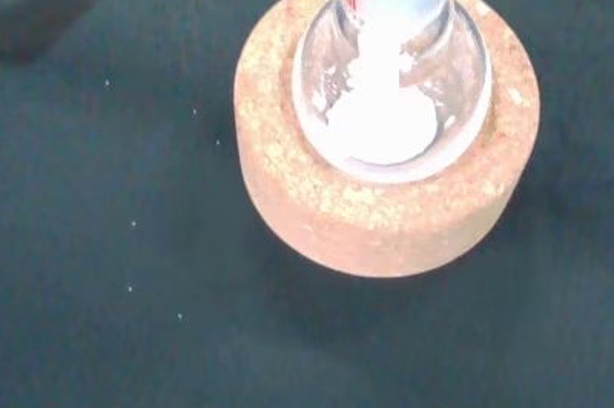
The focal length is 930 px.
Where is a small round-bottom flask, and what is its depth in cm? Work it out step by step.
Location: (392, 60)
Endpoints: (293, 72), (490, 72)
Size in pixels = 490 − 293 = 197 px
Actual size ≈ 4.9 cm
Depth = focal length × actual size ÷ size in pixels = 930 × 4.9 ÷ 197 = 23.1 cm
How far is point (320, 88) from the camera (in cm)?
23.0
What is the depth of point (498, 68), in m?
0.245
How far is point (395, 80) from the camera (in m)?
0.222
